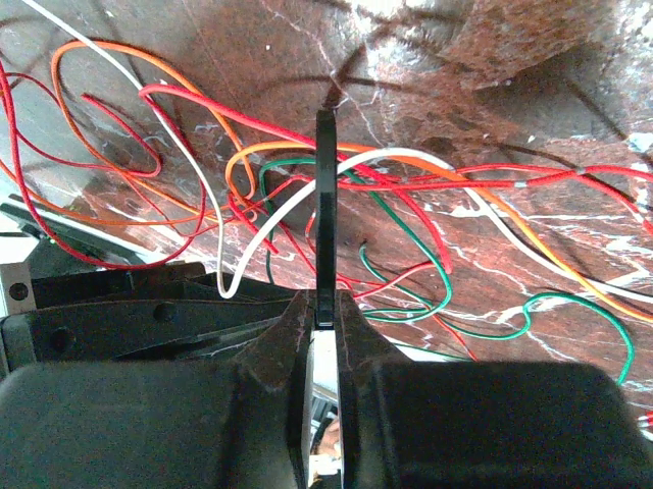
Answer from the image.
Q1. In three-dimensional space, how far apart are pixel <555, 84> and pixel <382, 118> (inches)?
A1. 1.7 in

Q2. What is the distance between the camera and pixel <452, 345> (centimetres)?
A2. 24.8 cm

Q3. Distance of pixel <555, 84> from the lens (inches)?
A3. 3.3 in

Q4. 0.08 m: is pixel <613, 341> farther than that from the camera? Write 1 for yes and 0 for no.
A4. 1

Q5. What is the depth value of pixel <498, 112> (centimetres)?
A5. 9.5 cm

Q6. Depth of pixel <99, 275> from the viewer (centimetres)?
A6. 17.3 cm

